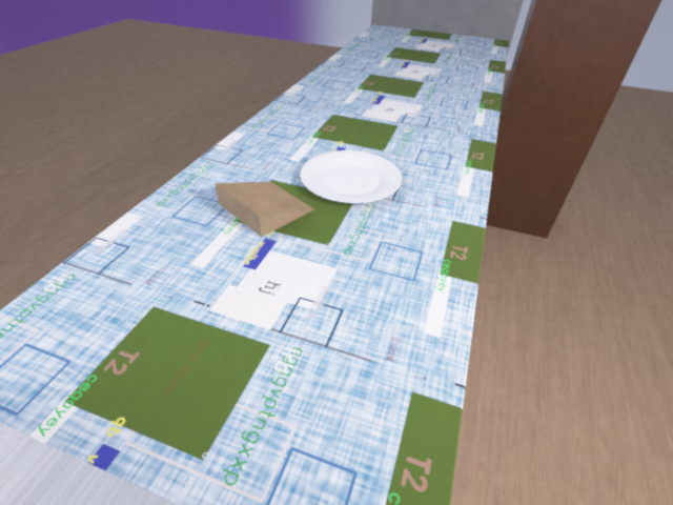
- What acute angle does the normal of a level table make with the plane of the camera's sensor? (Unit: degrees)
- 41 deg.
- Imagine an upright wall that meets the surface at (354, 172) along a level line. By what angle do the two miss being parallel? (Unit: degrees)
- 90 deg.
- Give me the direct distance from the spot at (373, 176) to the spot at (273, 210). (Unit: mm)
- 247 mm.
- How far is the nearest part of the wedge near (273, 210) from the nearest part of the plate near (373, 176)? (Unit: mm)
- 25 mm.
